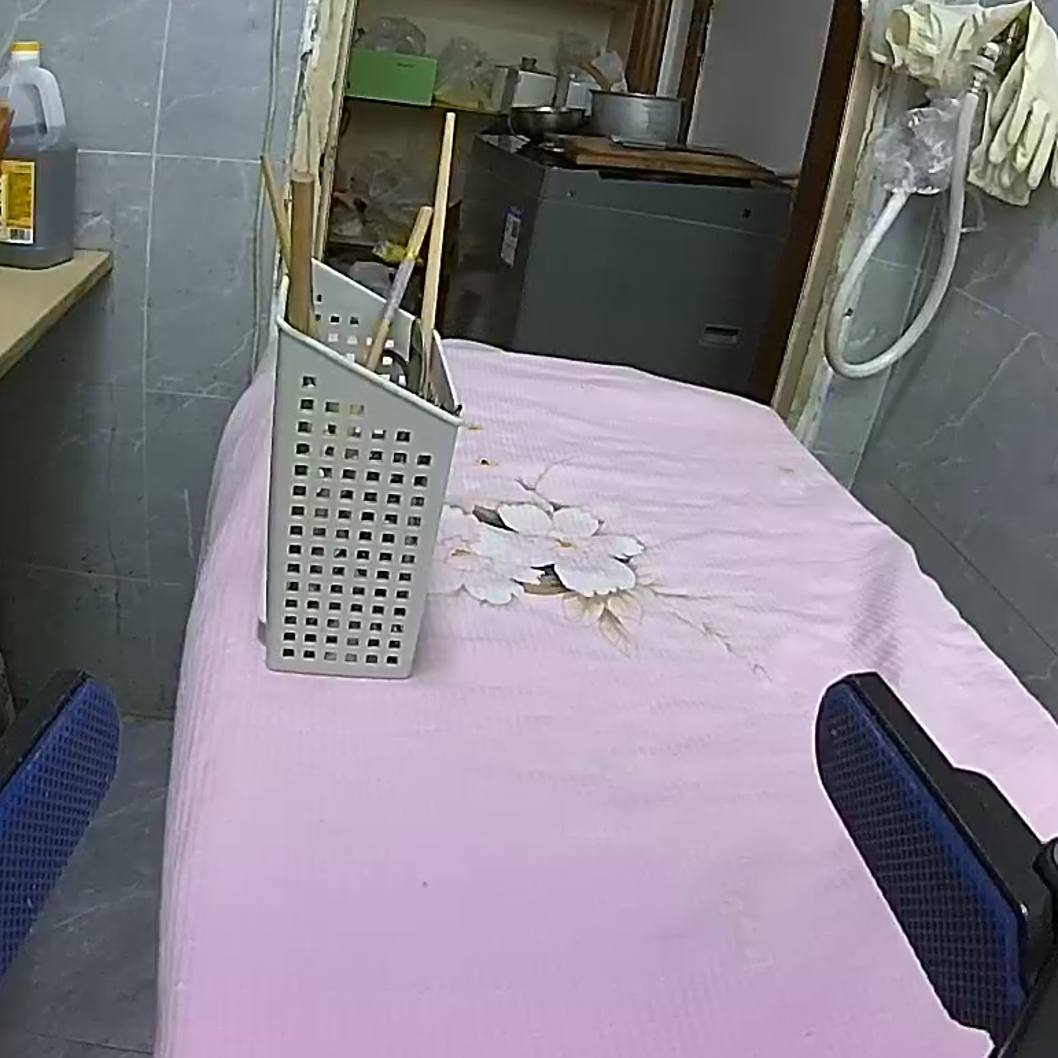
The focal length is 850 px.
Does a leftward nudge carry the white perforated utensil holder seen at (362, 445) toward the centre or away from the centre of the image?
A. away from the centre
B. toward the centre
=> A
Would the white perforated utensil holder seen at (362, 445) appear on the left or right if this photo were shown unmirrored?
A. right
B. left
=> B
